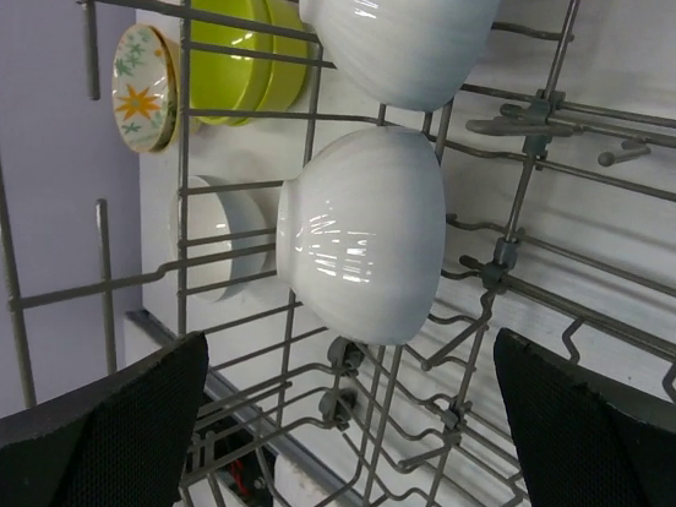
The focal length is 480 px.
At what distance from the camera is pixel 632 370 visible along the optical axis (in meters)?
0.239

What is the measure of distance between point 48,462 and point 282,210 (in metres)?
0.181

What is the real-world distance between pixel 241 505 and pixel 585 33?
591mm

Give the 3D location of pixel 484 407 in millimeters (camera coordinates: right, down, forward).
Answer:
(96, 100, 307)

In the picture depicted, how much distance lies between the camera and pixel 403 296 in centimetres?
21.8

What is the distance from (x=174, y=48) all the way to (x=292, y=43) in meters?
0.158

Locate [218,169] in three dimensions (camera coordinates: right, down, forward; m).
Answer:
(-0.127, -0.089, 0.521)

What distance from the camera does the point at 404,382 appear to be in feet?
1.164

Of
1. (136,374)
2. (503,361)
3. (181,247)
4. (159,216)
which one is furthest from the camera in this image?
(159,216)

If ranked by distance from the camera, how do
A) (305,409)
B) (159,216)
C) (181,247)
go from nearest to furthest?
(181,247) → (305,409) → (159,216)

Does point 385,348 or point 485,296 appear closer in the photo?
point 485,296

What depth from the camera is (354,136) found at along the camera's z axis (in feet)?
0.774

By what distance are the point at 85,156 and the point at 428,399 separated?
580mm

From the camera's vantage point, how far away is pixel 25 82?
1.974ft

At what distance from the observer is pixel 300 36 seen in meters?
0.268

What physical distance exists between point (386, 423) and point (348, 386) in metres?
0.054

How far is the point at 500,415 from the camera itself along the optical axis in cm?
29.9

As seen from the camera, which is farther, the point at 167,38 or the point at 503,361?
the point at 167,38

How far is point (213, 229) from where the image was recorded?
0.473m

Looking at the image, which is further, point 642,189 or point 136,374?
point 642,189

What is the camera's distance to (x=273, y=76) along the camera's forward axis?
0.363 m

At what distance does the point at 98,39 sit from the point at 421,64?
592mm

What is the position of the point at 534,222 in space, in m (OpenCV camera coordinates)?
(0.109, -0.017, 0.264)
